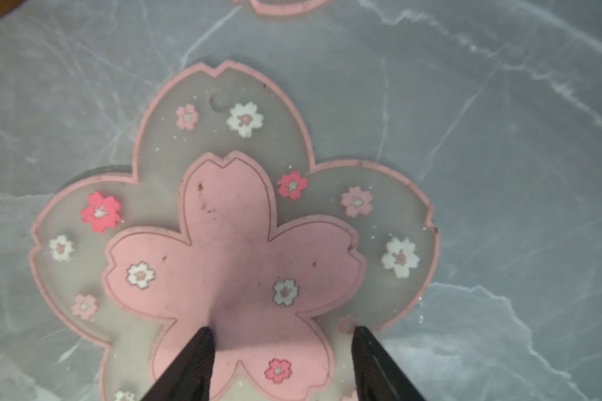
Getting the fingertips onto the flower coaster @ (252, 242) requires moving 13 millimeters left, 31 millimeters up and 17 millimeters forward.
